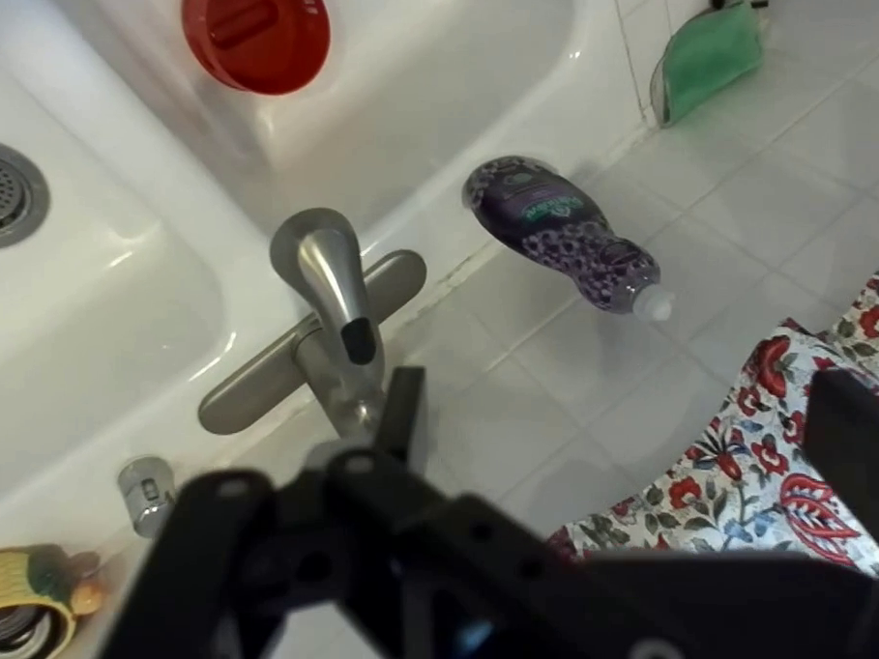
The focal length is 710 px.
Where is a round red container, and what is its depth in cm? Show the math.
Pixel: (254, 5)
Edge pixels: (184, 28), (329, 28)
Span in the image = 329 - 184 = 145 px
True span ≈ 13.1 cm
Distance = focal length × true span / span in the image = 710 × 13.1 / 145 = 64.1 cm
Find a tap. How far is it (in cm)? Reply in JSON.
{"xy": [314, 246], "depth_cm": 41.5}
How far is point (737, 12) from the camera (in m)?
0.731
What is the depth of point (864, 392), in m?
0.141
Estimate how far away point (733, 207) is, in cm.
68.2
